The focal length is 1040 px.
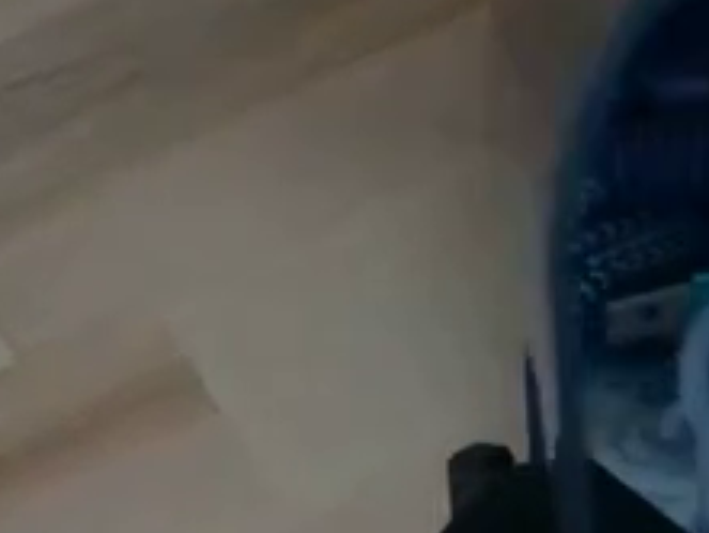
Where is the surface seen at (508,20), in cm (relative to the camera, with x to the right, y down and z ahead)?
(2.6, -4.0, 17.2)

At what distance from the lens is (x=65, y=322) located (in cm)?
18.7

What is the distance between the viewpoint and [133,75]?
17.3 centimetres

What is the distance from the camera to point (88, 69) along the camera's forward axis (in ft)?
0.565

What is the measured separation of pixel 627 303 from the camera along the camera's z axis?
13.9 cm

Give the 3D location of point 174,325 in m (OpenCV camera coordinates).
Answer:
(-0.031, 0.011, 0.188)

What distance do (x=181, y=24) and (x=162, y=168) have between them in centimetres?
2.4

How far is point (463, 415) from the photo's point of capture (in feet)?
0.645

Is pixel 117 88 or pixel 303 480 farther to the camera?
pixel 303 480

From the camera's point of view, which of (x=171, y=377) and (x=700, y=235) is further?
(x=171, y=377)

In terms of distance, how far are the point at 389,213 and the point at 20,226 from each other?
0.062m

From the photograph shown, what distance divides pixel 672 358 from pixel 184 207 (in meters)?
0.087

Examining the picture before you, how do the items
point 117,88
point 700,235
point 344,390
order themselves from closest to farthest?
point 700,235 → point 117,88 → point 344,390

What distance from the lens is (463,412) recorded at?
7.73 inches

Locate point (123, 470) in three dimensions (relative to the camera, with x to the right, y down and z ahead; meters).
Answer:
(-0.043, 0.038, 0.198)

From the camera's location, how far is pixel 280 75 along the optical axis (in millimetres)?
174

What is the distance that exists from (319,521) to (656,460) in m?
0.087

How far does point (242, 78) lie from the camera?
0.174 meters

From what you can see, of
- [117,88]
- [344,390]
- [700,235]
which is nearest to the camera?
[700,235]

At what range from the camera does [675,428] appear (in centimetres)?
13.4

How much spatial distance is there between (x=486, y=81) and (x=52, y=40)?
69mm

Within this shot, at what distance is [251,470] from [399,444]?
28mm

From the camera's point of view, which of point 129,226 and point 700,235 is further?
point 129,226
